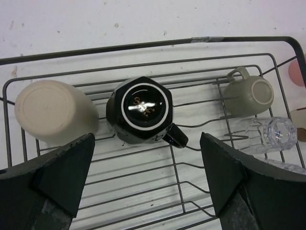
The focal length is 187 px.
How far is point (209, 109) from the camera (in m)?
0.345
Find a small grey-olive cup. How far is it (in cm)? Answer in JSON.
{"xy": [251, 93], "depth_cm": 28.0}
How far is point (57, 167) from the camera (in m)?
0.102
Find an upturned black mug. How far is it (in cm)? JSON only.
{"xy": [144, 109], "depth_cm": 18.2}
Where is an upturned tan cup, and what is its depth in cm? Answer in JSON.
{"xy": [52, 111], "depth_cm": 17.0}
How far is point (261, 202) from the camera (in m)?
0.063
